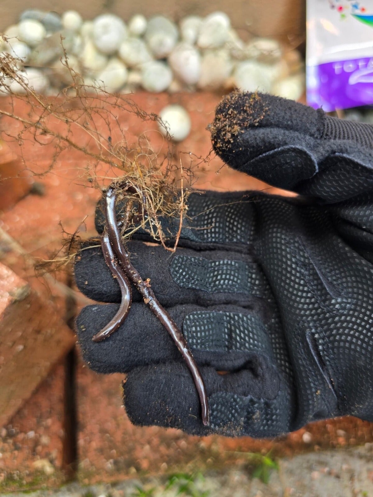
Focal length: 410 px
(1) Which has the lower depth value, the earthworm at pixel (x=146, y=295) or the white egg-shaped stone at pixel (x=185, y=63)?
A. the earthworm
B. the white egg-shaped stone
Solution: A. the earthworm
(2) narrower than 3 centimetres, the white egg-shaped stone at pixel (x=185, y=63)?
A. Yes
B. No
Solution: A. Yes
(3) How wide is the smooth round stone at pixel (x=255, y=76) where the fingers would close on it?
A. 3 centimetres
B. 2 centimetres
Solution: B. 2 centimetres
